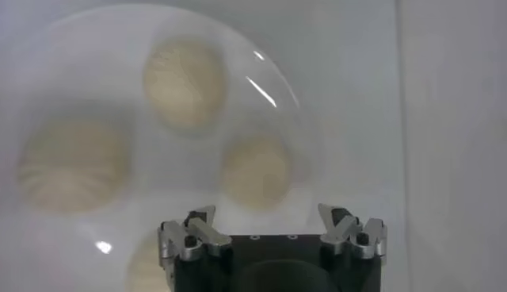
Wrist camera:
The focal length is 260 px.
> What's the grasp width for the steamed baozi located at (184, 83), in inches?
approximately 3.2 inches
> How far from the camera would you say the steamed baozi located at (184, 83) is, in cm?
approximately 26.8 centimetres
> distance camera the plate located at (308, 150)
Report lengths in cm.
approximately 32.4 centimetres
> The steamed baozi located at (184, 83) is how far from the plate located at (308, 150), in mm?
approximately 164 millimetres
